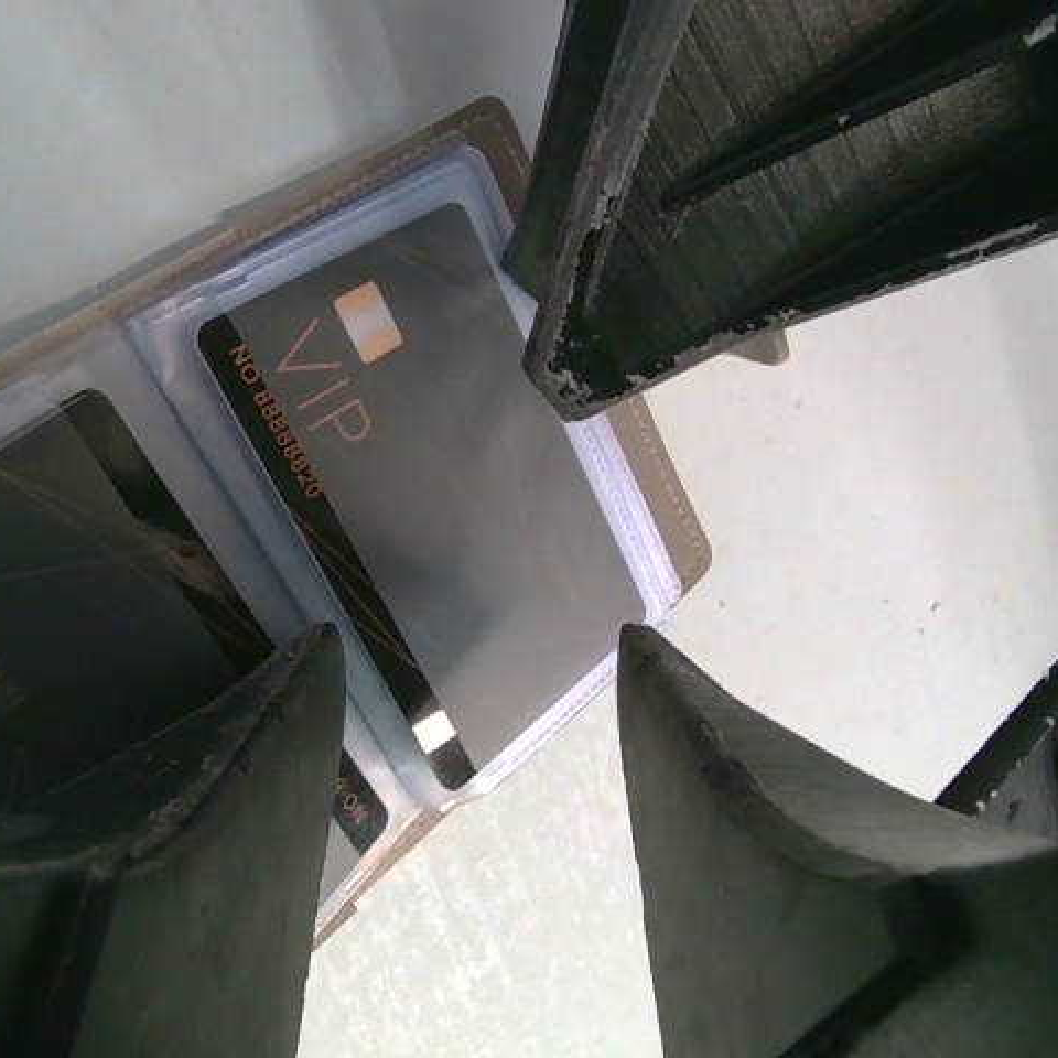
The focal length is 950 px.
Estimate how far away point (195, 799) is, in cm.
8.1
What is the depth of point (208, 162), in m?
0.142
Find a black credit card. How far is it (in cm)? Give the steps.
Pixel: (408, 435)
Edges: (325, 265), (554, 702)
Span in the image = sqrt((554 - 325)**2 + (702 - 265)**2) = 493 px
True span ~ 8.6 cm
Depth = focal length * true span / span in the image = 950 * 8.6 / 493 = 16.6 cm
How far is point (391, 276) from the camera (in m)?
0.153
